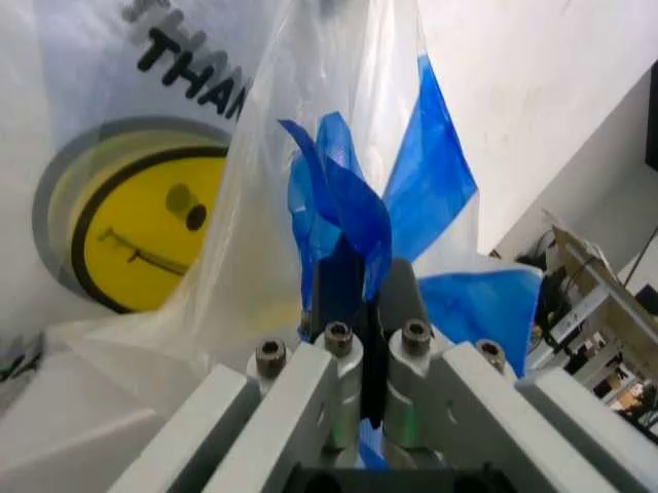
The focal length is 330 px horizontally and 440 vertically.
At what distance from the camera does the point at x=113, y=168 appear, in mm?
About 172 mm.
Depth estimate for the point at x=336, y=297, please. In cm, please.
The camera is 10.3 cm from the point at x=336, y=297.
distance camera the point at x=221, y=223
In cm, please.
The depth is 22.1 cm.
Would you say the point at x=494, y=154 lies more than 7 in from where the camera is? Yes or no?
Yes.
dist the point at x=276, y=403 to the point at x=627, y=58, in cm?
Close to 59.4 cm.
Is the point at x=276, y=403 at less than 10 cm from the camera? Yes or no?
Yes.
